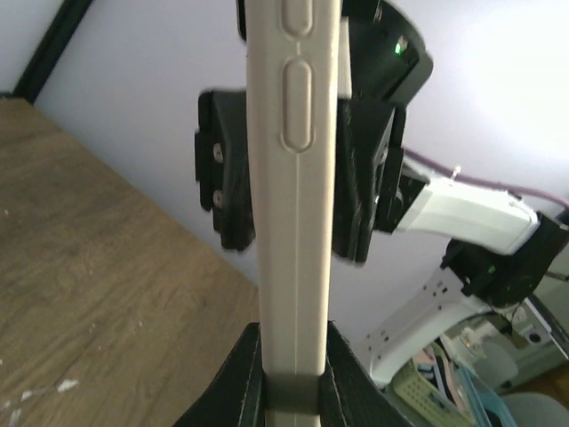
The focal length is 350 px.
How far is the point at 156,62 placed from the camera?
68.3cm

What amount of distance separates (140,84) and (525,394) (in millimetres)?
1491

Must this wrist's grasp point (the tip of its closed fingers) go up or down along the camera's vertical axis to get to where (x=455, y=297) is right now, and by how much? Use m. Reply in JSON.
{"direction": "down", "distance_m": 0.067}

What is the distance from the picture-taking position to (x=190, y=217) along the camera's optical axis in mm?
785

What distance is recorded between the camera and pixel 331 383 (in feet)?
0.208

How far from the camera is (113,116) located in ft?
2.369

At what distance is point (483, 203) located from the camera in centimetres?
33.4

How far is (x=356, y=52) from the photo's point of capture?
0.215 meters

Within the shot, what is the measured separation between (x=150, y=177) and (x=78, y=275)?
0.336 m

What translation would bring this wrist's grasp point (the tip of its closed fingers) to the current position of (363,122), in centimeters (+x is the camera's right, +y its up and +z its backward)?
(2.9, 7.2, -4.3)

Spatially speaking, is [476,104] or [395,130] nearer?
[395,130]

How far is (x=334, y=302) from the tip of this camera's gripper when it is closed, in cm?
78.4

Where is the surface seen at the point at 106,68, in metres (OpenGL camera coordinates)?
(-0.365, 0.298, -0.692)

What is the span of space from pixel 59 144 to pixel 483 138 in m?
0.811

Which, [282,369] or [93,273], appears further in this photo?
[93,273]

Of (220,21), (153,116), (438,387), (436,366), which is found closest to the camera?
(220,21)

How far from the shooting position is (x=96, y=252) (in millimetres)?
519

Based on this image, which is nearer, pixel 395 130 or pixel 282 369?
pixel 282 369

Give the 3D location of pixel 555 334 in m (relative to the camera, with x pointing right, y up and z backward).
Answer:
(0.529, -0.232, -0.682)

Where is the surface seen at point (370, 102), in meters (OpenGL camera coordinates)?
(0.036, 0.049, -0.150)

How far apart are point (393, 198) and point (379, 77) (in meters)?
0.083

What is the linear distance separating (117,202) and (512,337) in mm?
955

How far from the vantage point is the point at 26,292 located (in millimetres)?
401

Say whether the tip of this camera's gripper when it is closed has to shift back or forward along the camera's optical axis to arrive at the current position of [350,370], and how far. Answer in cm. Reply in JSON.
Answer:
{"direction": "back", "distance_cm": 2.8}

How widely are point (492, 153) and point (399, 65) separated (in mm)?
574

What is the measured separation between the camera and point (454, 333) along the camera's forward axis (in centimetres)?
145.6

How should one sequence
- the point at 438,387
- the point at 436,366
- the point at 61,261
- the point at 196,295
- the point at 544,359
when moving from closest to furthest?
the point at 61,261 → the point at 196,295 → the point at 438,387 → the point at 436,366 → the point at 544,359
